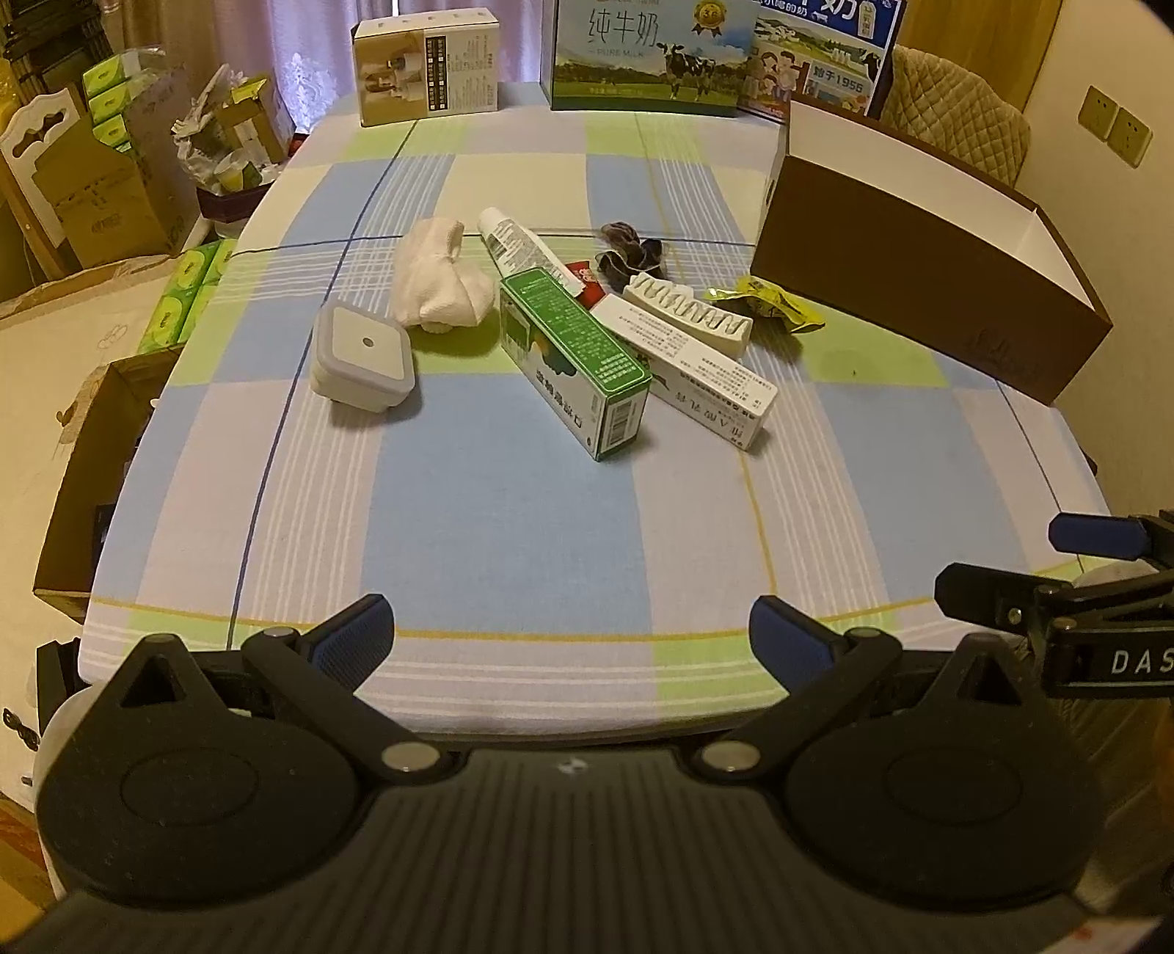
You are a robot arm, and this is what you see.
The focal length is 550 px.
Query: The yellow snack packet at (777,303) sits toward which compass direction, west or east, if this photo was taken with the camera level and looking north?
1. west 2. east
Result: 2
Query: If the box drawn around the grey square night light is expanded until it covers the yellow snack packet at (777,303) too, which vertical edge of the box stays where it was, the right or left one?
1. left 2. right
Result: 1
